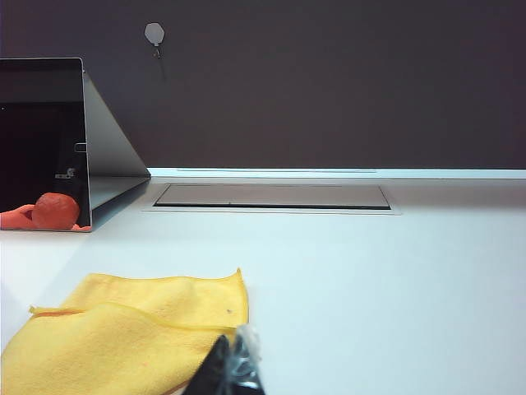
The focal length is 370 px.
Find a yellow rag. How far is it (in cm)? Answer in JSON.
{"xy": [124, 333], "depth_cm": 30.5}
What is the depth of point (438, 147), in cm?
66.3
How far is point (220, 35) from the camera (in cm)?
60.3
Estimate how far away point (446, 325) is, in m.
0.341
